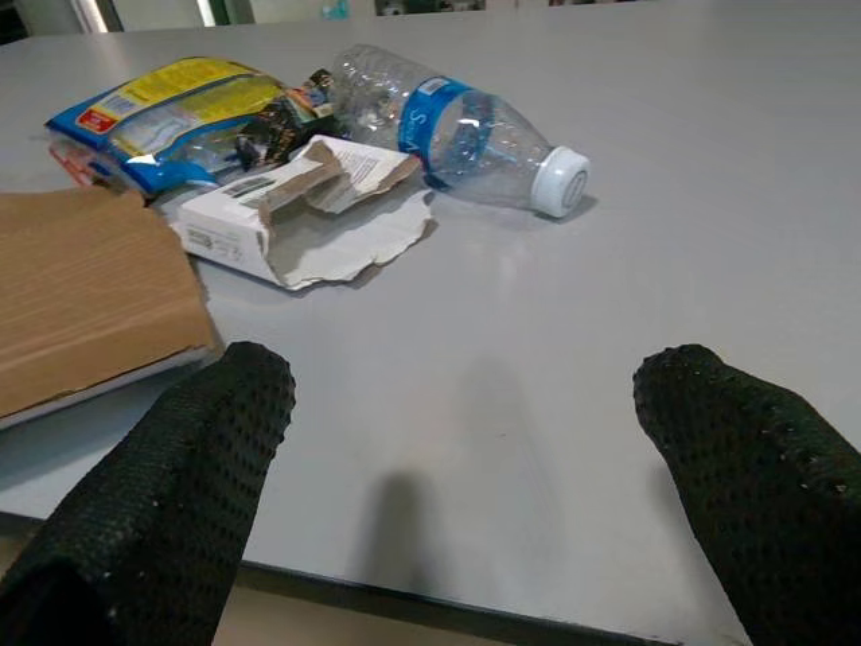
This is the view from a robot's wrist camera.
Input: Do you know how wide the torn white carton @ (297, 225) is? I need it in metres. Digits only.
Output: 0.11
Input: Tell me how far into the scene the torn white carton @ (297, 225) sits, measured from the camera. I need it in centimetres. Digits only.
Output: 26
